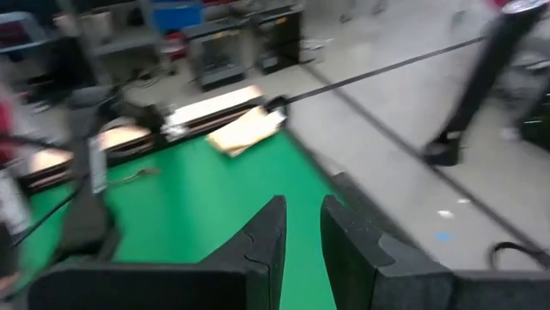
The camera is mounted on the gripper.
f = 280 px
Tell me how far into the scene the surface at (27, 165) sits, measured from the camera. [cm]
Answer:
The depth of the surface at (27, 165) is 81.1 centimeters.
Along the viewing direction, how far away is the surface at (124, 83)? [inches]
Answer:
Seen from the camera, the surface at (124, 83) lies at a depth of 110.6 inches.
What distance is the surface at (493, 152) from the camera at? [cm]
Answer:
From the lens, the surface at (493, 152) is about 199.1 centimeters away.
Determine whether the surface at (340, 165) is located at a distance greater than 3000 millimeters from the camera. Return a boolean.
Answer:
false
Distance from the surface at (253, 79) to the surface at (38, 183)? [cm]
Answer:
As the crow flies, the surface at (38, 183) to the surface at (253, 79) is 229.3 centimeters.
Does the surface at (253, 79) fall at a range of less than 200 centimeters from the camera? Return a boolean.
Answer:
false
